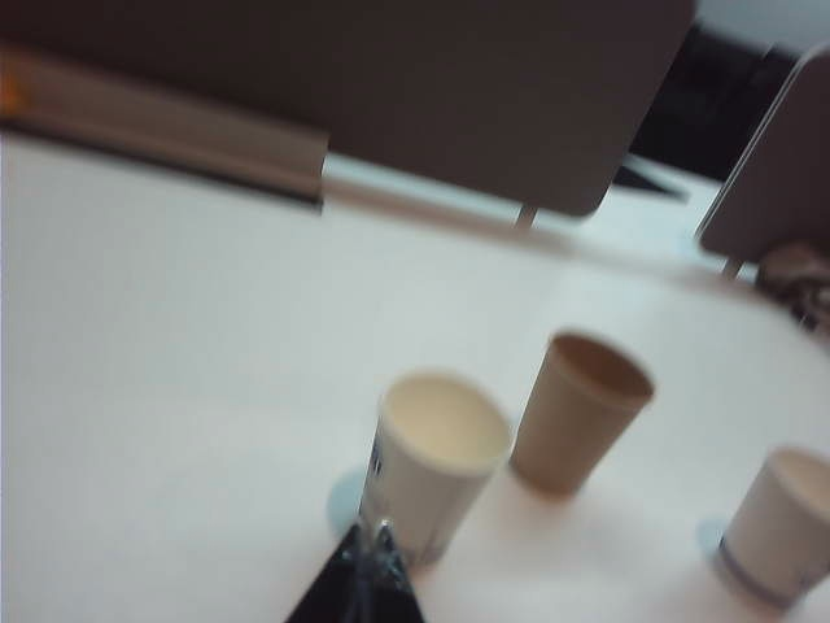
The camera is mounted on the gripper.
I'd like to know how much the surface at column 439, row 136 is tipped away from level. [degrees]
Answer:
87°
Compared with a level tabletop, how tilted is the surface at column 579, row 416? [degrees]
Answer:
83°
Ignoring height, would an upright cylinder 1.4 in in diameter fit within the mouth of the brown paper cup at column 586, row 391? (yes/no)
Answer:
Yes
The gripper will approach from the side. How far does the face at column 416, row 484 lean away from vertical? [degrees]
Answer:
7°
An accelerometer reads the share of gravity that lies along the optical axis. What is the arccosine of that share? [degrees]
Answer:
61°
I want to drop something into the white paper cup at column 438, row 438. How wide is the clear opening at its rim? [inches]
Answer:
2.6 in
